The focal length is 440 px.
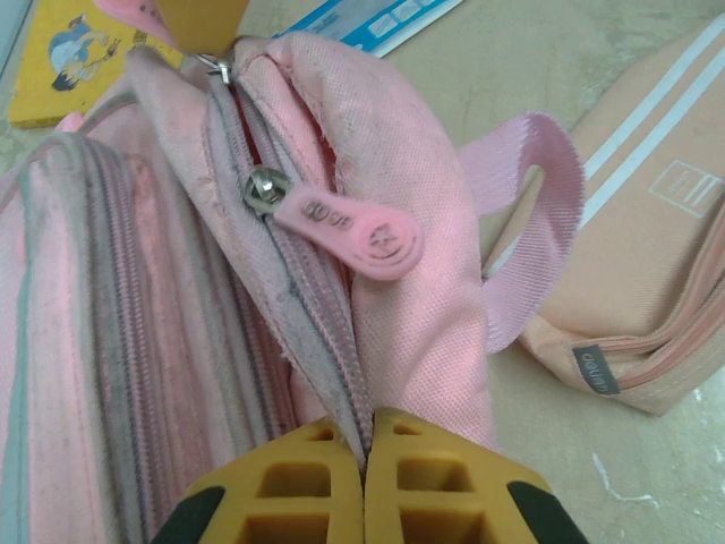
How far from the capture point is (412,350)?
0.089 meters

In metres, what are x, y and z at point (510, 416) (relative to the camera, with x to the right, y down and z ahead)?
(0.074, 0.071, 0.213)

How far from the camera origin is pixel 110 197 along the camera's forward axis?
0.130 m

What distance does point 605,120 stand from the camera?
23.6cm

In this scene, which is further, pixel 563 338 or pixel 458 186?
pixel 563 338

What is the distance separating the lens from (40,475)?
0.120m

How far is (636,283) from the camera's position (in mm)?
199

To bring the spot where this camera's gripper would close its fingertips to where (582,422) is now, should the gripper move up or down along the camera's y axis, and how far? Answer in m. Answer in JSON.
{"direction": "down", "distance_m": 0.036}

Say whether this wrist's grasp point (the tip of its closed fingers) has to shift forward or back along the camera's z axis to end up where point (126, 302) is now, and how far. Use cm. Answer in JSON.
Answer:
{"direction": "forward", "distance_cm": 2.6}

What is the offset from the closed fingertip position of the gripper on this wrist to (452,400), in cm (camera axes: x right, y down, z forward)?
(1.9, -0.7, -0.2)

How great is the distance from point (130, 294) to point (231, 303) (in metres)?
0.029

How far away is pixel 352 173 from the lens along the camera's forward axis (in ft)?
0.302

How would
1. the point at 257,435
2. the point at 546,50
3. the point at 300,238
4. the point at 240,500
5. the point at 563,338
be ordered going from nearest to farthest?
the point at 240,500 → the point at 300,238 → the point at 257,435 → the point at 563,338 → the point at 546,50

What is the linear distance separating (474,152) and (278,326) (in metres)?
0.093

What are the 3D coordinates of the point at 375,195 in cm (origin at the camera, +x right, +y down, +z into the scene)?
(0.4, -1.5, 9.2)

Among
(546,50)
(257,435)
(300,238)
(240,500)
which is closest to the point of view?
(240,500)

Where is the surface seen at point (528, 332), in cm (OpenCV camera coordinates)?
(7.8, 2.9, 20.1)

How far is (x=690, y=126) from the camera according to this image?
21.7cm

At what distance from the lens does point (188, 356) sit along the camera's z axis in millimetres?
119

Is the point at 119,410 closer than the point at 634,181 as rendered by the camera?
Yes

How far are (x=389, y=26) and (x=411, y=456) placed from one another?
32.3 cm

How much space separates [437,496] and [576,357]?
0.152 m

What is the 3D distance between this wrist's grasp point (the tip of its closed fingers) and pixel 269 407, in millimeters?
28

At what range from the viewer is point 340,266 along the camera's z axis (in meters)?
0.089

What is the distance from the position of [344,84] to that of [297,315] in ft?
0.166

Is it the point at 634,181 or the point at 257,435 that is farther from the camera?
the point at 634,181
